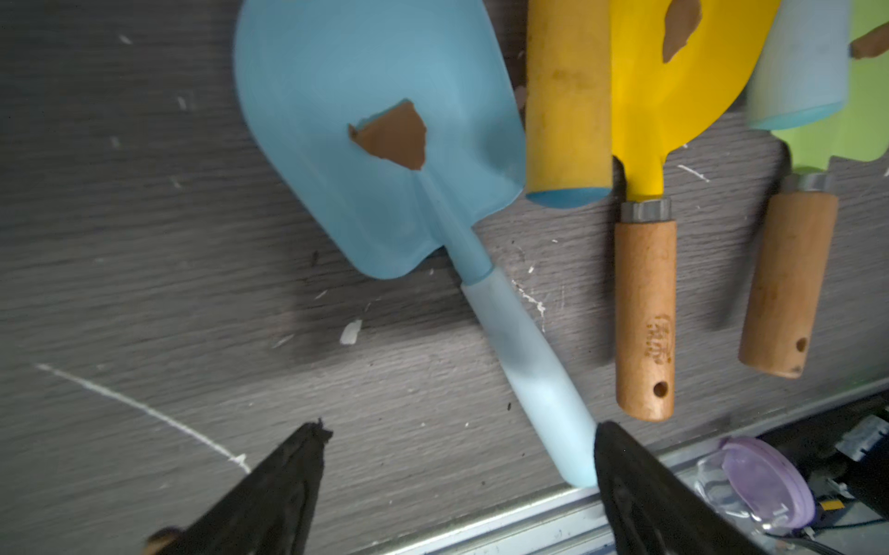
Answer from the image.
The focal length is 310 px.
In the plane normal to the approach direction, the tool must move to align with the blue hand trowel at (371, 204) by 2.8 centimeters to the left and 5.9 centimeters up.
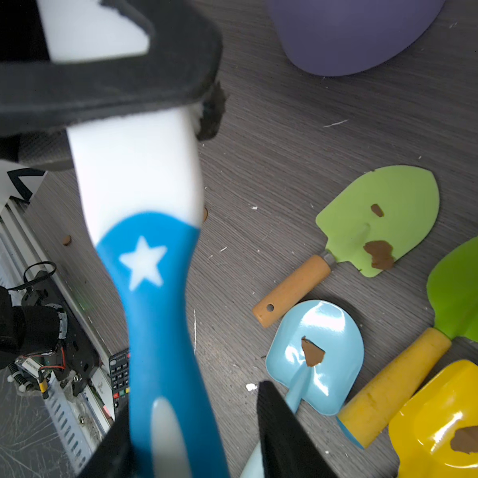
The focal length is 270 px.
In the plane normal to the approach direction, the tool must move to align with the blue starred handle at (147, 264) by 1.7 centimeters to the left and 5.2 centimeters up.
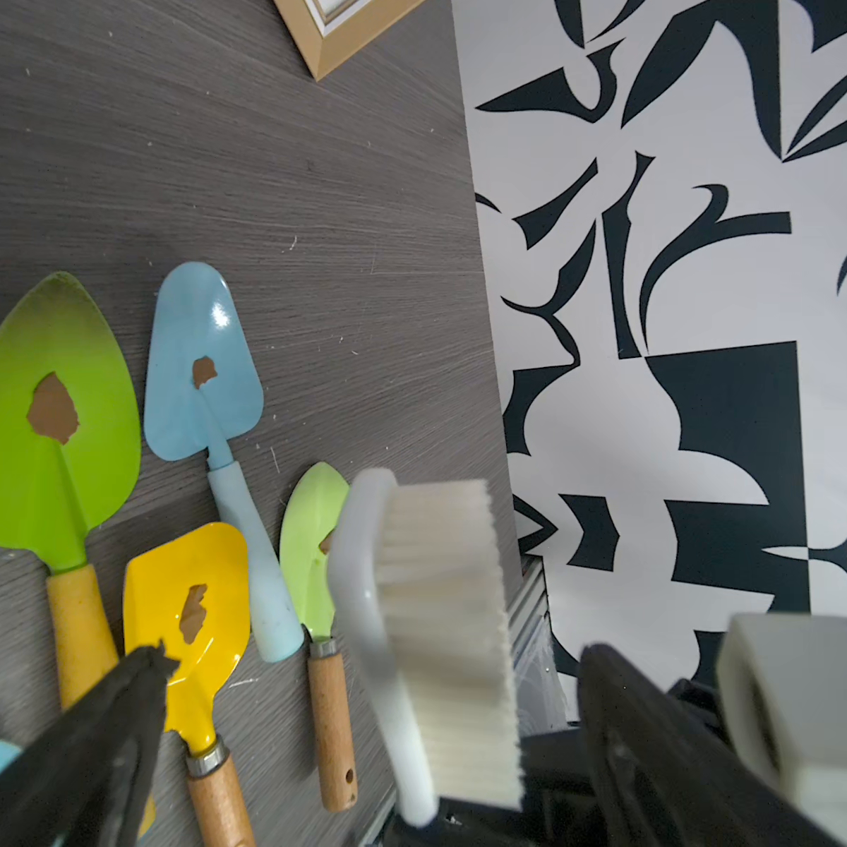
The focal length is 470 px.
In the plane normal to the approach direction, the tool must move to align with the soil at (51, 409) by 12.6 centimeters to the left and 0.1 centimeters up.
